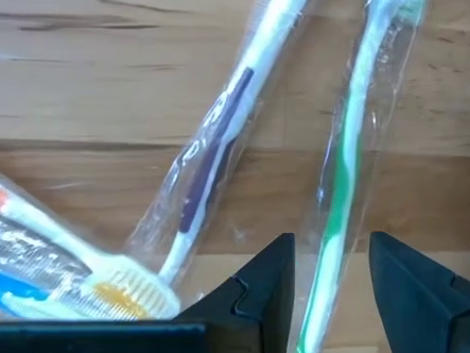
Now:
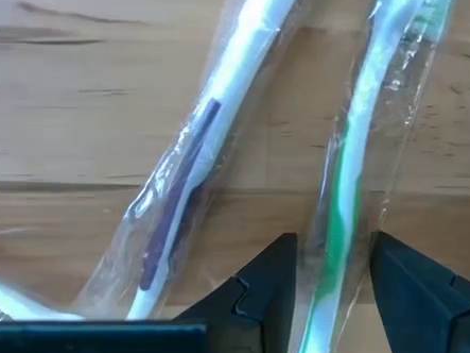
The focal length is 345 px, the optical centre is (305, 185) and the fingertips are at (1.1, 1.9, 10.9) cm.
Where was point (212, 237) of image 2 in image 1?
[239, 191]
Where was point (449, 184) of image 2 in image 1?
[431, 146]
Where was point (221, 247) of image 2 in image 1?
[246, 199]
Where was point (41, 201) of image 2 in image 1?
[100, 159]
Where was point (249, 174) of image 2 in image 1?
[270, 136]
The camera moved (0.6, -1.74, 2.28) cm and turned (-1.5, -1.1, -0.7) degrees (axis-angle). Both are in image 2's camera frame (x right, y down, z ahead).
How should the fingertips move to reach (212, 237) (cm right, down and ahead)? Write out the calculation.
Match in image 1: (239, 191)
Lens distortion: small
With the camera's turn undone = (239, 191) rotated by (1.5, 1.1, 0.7) degrees = (246, 181)
Disparity in y = 181 − 237 = -56 px
Pixels from centre = 181 − 185 = -4 px
Depth = (focal length × move down − pixels from centre × move ahead) / disparity = (345 × (-1.74) − (-4) × 2.28) / (-56) = (-600.3 − (-9.12)) / (-56) = -591.18 / (-56) = 10.6 cm
Right of the camera = (x − centre x) × depth / focal length = (212 − 305) × 10.6 / 345 = -2.9 cm
Down from the camera = (y − centre y) × depth / focal length = (237 − 185) × 10.6 / 345 = 1.6 cm
From the fingertips = (right, down, depth) − fingertips = (-2.9, 1.6, 10.6) − (1.1, 1.9, 10.9) = (-4.0, -0.3, -0.3) cm
Would the fingertips close on that exact spot? maybe
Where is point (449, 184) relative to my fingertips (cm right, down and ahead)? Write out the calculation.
Match in image 1: (431, 146)
Lens distortion: small
With the camera's turn undone = (431, 146) rotated by (1.5, 1.1, 0.7) degrees = (440, 138)
Disparity in y = 138 − 184 = -46 px
Pixels from centre = 138 − 185 = -47 px
Depth = (focal length × move down − pixels from centre × move ahead) / disparity = (345 × (-1.74) − (-47) × 2.28) / (-46) = (-600.3 − (-107.16)) / (-46) = -493.14 / (-46) = 10.7 cm
Right of the camera = (x − centre x) × depth / focal length = (449 − 305) × 10.7 / 345 = 4.5 cm
Down from the camera = (y − centre y) × depth / focal length = (184 − 185) × 10.7 / 345 = 0.0 cm
From the fingertips = (right, down, depth) − fingertips = (4.5, 0.0, 10.7) − (1.1, 1.9, 10.9) = (3.4, -1.9, -0.2) cm
Would the fingertips close on that exact spot? no
